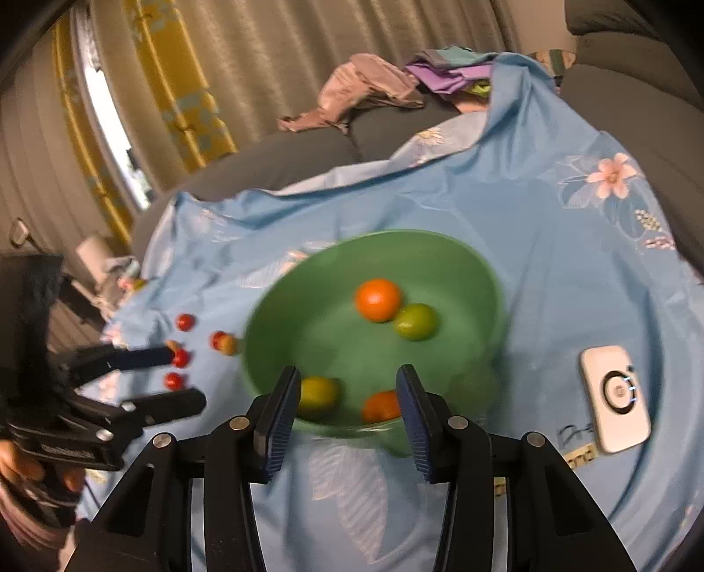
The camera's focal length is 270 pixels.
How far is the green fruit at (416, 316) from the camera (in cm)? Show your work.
Actual span ~ 3.4 cm
Edge pixels: (416, 303), (416, 340)
Span in pixels = 340 - 303 = 37 px
Distance from the camera = focal length * actual span / span in pixels = 270 * 3.4 / 37 = 24.8 cm
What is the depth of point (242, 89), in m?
0.745
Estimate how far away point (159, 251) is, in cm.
64.1
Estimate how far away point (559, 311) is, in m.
0.217
